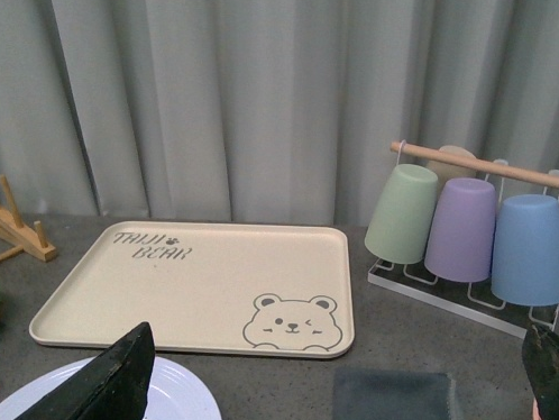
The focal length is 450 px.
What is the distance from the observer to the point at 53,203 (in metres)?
0.786

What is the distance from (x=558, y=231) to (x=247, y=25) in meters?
0.471

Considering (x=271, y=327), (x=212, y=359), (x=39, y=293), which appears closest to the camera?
(x=212, y=359)

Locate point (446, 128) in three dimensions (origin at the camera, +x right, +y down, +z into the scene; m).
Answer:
(0.263, -0.128, 0.703)

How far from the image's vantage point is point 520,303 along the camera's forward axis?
477 millimetres

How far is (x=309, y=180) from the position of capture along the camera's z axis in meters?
0.729

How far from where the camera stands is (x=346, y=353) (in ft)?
1.631

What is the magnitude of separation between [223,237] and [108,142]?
23.6cm

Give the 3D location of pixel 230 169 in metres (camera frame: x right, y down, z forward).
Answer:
(-0.080, -0.067, 0.745)

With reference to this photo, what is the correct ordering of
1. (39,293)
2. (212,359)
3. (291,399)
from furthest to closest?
1. (39,293)
2. (212,359)
3. (291,399)

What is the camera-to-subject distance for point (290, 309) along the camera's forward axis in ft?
1.853

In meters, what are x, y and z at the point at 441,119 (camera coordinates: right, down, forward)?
(0.256, -0.142, 0.703)

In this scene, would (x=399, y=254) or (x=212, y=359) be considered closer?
(x=212, y=359)

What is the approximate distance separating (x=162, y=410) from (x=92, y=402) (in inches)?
14.87

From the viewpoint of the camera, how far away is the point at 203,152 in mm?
714

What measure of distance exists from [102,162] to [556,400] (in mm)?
744

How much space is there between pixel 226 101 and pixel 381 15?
25.4 centimetres

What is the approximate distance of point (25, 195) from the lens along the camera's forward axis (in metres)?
0.775

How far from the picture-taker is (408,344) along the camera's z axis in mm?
509

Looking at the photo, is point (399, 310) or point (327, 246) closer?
point (399, 310)

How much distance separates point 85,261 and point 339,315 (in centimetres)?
37.9

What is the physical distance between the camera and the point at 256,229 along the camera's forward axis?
74.6 cm

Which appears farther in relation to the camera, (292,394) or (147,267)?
(147,267)
